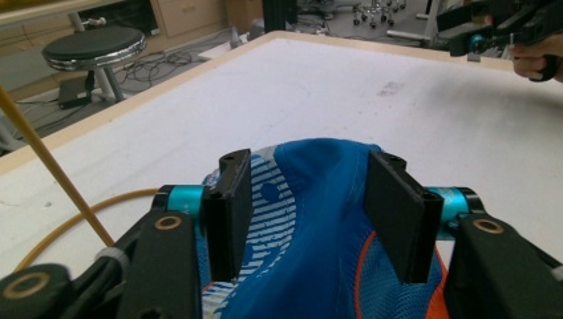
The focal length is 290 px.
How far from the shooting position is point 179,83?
46.7 cm

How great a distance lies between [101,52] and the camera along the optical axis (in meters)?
0.899

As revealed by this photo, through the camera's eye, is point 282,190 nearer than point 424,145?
Yes

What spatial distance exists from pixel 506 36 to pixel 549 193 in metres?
0.166

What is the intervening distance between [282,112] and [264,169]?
24.3 centimetres

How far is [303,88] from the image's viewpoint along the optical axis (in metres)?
0.430

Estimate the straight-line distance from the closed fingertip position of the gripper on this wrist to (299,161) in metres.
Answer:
0.028

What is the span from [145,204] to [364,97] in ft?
0.993

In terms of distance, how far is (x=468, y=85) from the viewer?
41.1 centimetres

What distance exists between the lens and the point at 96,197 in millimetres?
271

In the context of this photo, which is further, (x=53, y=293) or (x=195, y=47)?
(x=195, y=47)

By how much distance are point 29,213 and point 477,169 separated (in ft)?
1.375

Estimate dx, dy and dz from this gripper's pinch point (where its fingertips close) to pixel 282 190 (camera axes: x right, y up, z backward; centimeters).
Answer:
(-0.9, -0.8, -3.0)

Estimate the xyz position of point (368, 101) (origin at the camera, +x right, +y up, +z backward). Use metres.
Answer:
(0.117, 0.078, -0.389)

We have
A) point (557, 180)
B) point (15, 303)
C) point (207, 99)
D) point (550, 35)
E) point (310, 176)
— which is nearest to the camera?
point (15, 303)

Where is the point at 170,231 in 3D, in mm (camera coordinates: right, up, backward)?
(-25, -16, -64)

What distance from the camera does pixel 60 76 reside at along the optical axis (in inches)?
80.67

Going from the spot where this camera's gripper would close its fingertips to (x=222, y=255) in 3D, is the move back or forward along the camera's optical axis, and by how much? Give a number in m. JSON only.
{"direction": "back", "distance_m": 0.035}

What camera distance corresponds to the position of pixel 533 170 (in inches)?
10.59

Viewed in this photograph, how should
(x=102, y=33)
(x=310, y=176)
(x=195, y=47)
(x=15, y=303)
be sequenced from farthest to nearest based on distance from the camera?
(x=195, y=47)
(x=102, y=33)
(x=310, y=176)
(x=15, y=303)

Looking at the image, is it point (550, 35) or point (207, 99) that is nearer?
point (550, 35)

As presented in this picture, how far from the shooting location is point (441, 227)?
0.252 feet

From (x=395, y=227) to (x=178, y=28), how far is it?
3.056 metres

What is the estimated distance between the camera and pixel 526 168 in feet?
0.895

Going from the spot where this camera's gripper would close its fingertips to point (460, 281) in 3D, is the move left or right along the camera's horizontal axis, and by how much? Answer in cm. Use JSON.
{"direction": "right", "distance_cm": 3.2}

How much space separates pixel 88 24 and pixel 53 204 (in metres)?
1.818

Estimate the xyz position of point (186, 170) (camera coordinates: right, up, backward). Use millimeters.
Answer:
(-97, -12, -294)
